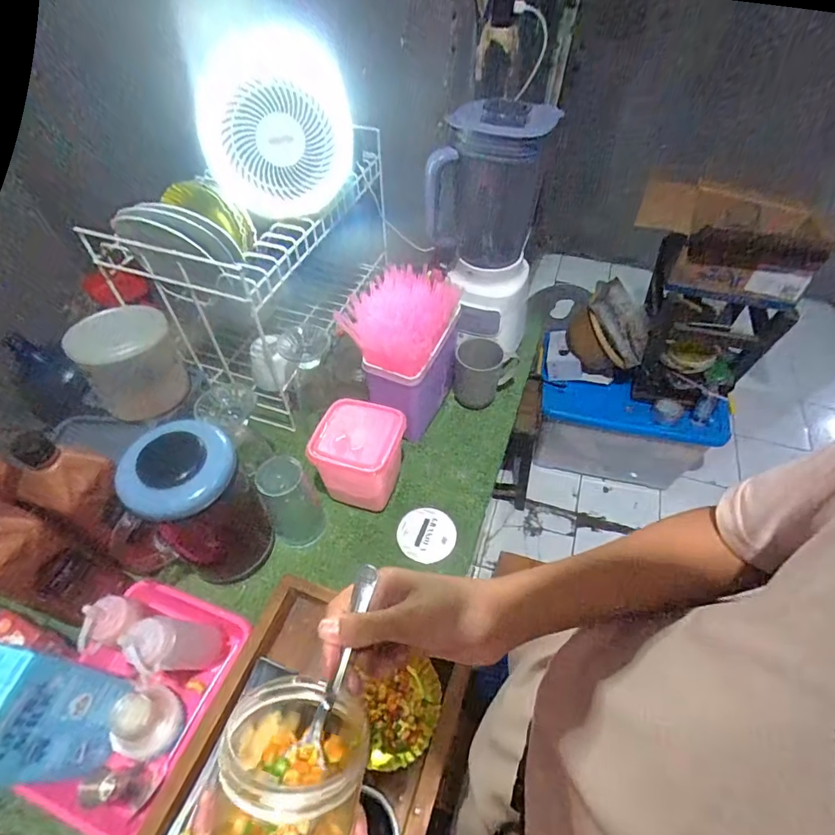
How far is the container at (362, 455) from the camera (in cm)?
66.8
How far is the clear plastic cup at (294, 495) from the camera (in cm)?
63.3
